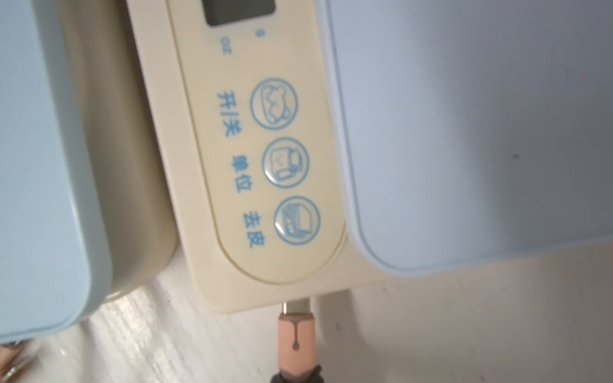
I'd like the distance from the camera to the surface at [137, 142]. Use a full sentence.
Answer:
The range from the camera to the surface at [137, 142] is 8.8 cm.
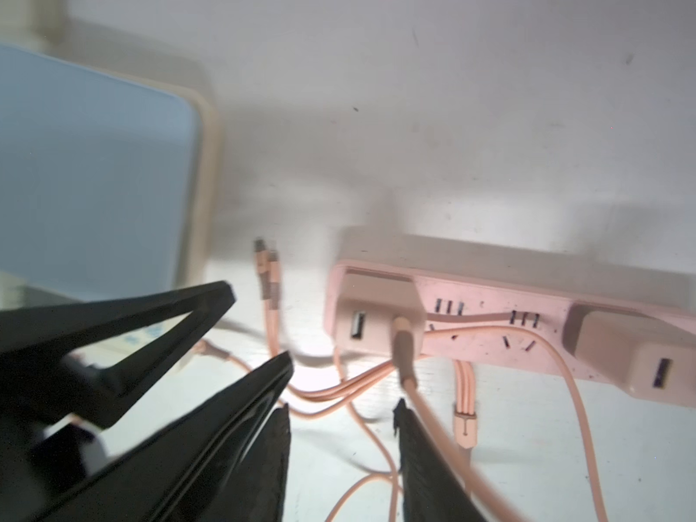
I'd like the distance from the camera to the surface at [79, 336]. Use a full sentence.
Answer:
The range from the camera to the surface at [79, 336] is 9.9 cm.
